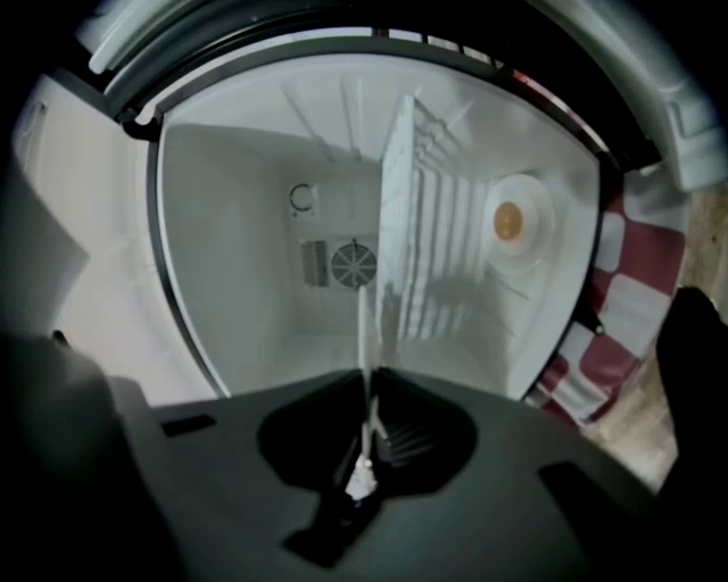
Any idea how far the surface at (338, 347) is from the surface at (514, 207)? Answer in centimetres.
39.2 centimetres
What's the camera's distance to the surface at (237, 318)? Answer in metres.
0.179 metres
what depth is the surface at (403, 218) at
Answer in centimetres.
11.3 centimetres
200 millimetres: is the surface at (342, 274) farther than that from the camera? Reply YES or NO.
YES
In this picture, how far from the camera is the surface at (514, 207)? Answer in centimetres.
18.6 centimetres
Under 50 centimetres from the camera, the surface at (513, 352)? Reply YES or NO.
YES
